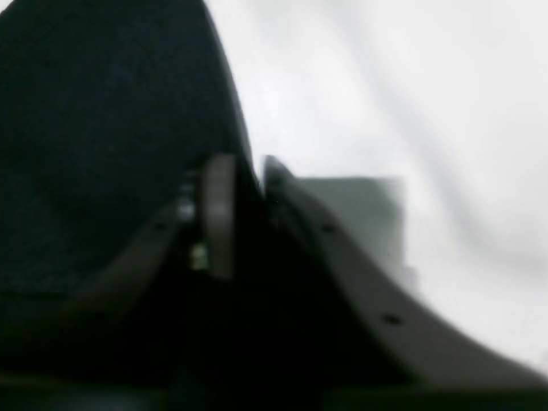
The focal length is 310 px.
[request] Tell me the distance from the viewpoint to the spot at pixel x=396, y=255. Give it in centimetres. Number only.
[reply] 12.3
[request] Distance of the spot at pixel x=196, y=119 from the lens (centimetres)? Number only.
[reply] 12.0
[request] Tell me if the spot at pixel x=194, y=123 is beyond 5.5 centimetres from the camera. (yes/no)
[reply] Yes
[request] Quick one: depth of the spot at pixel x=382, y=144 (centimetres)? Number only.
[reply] 11.9
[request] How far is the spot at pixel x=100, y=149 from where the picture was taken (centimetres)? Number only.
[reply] 12.5
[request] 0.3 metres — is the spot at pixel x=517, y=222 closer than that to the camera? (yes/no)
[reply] Yes
